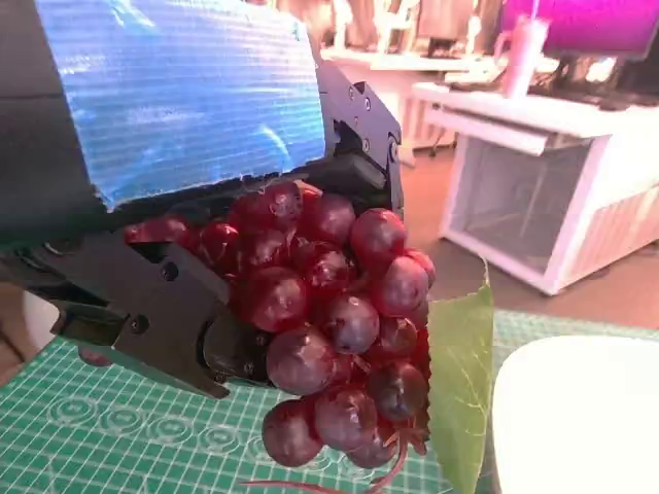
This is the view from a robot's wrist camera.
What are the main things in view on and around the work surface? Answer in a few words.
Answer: Gripper, grapes, leaf, green mat, white object, desks
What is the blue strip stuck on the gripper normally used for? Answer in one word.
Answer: Sticking
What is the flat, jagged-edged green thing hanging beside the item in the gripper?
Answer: It is a leaf.
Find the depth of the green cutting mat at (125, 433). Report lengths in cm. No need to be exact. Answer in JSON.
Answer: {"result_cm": 25}
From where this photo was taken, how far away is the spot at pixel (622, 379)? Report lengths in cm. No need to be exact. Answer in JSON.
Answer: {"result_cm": 27}
